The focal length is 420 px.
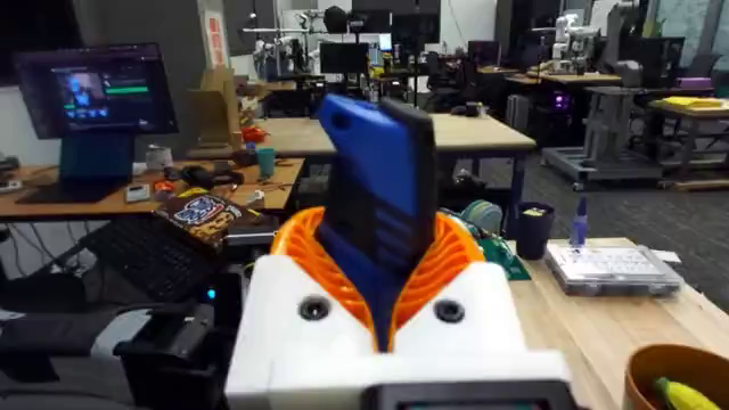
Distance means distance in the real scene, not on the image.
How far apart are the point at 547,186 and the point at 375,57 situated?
2.77 metres

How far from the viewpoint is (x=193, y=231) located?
0.89m

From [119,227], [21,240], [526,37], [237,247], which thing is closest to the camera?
[237,247]

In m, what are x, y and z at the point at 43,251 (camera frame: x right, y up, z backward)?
(-1.757, -0.282, -2.243)

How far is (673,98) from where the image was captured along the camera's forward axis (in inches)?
136.62

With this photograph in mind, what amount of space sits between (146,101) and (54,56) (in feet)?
1.22

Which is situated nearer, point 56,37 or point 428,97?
point 56,37

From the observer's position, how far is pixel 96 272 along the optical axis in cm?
235.0

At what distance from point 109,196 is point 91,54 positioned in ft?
1.90

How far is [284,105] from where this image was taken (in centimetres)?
417.9

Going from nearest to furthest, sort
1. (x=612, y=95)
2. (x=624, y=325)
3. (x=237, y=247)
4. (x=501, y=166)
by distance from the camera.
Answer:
(x=237, y=247), (x=624, y=325), (x=612, y=95), (x=501, y=166)

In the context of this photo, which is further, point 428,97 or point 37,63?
point 428,97

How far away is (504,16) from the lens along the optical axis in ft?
19.09

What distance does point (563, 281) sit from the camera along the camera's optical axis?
2.497 ft

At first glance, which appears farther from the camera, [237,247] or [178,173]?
[178,173]

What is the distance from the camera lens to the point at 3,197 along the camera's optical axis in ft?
4.90

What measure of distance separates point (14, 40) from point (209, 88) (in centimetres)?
114.6

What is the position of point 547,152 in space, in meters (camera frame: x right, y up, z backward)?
(1.680, 0.444, -3.938)

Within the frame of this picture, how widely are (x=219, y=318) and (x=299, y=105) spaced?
399.6 centimetres

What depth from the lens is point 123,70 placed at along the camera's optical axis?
1615mm

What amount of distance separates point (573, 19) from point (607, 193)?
2.30 meters

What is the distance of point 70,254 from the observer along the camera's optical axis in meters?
2.37

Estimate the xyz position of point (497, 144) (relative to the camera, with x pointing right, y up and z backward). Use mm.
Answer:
(647, 279, -2114)
